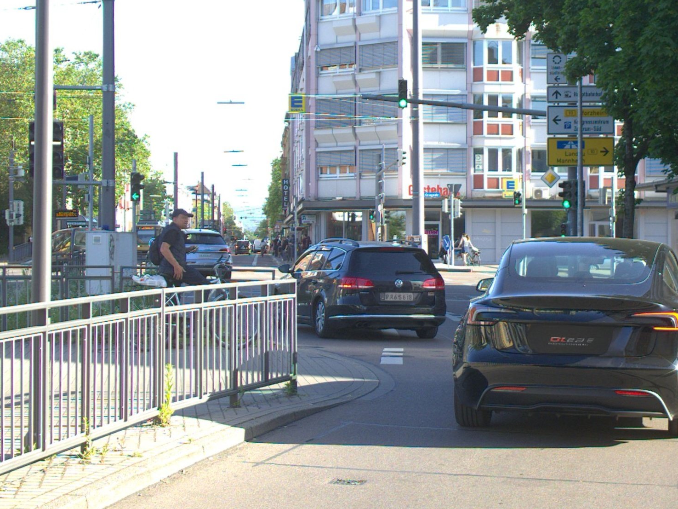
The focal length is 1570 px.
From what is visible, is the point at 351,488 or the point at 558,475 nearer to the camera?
the point at 351,488

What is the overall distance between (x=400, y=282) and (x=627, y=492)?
12470mm

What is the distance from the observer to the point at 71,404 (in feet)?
30.0

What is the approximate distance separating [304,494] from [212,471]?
2.86ft

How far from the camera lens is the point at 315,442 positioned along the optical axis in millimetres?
11266

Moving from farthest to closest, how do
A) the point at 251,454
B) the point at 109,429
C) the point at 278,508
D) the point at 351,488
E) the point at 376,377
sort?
the point at 376,377
the point at 251,454
the point at 109,429
the point at 351,488
the point at 278,508

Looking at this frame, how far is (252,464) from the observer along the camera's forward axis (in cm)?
1030

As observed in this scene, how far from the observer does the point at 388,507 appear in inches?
345

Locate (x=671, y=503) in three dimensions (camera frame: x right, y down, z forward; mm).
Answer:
(1911, 1418, 9017)

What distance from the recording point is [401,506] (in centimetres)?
890

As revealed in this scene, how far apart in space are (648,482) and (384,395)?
486 centimetres

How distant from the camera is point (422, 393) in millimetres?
14666

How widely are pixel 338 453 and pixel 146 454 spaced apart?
1.50 m

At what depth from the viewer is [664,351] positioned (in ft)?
35.0

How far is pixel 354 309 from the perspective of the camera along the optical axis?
861 inches

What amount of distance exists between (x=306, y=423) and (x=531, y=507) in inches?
137

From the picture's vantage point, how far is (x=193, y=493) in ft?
30.2

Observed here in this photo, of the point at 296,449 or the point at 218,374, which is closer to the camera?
the point at 296,449

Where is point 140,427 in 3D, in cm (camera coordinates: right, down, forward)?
(-130, 113, 1037)

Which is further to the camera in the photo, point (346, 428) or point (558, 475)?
point (346, 428)

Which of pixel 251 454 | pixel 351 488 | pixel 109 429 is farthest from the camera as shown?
pixel 251 454

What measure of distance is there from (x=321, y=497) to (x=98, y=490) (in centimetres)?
129

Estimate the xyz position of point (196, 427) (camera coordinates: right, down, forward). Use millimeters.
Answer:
(-1015, 1224, 11243)
